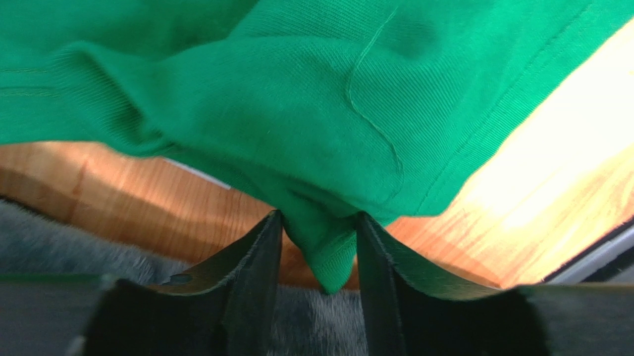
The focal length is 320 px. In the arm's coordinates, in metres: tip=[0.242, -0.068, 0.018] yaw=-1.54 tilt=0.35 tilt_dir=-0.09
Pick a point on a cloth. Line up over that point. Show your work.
Cloth: pixel (45, 247)
Spot straight below the gripper: (319, 222)
Offset right in the picture ≈ -0.100 m
Offset up in the picture ≈ 0.013 m (measured parallel to the ground, though from here the point appears below the landing spot)
Picture right, in the arm's axes = (cos(yaw), sin(yaw)) = (cos(-1.54), sin(-1.54)) = (0.031, -1.000)
Picture up, in the arm's axes = (-sin(yaw), cos(yaw)) = (1.000, 0.031)
Move = offset right * picture right + offset up * picture up = -0.100 * (0.031, -1.000) + 0.013 * (1.000, 0.031) = (0.010, 0.100) m
New position = tip + move = (0.242, -0.068) + (0.010, 0.100) = (0.252, 0.032) m
Length of the move = sqrt(0.010^2 + 0.100^2) = 0.100 m
Lined up already (within 0.02 m)? 0.100 >= 0.02, so no
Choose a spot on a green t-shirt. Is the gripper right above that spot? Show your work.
Green t-shirt: pixel (340, 103)
Spot straight below the gripper: (319, 222)
Offset right in the picture ≈ 0.008 m
Offset up in the picture ≈ 0.057 m
Picture right, in the arm's axes = (cos(yaw), sin(yaw)) = (cos(-1.54), sin(-1.54)) = (0.031, -1.000)
Picture up, in the arm's axes = (-sin(yaw), cos(yaw)) = (1.000, 0.031)
Move = offset right * picture right + offset up * picture up = 0.008 * (0.031, -1.000) + 0.057 * (1.000, 0.031) = (0.057, -0.006) m
New position = tip + move = (0.242, -0.068) + (0.057, -0.006) = (0.299, -0.074) m
Length of the move = sqrt(0.057^2 + (-0.006)^2) = 0.057 m
Lined up (within 0.02 m)? 0.057 >= 0.02, so no
